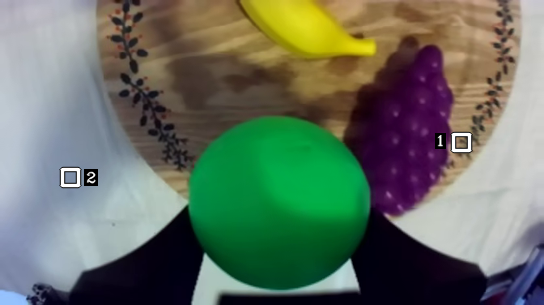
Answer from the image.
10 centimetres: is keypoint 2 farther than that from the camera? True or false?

True

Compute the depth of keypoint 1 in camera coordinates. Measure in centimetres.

Seen from the camera, keypoint 1 lies at a depth of 24.1 centimetres.

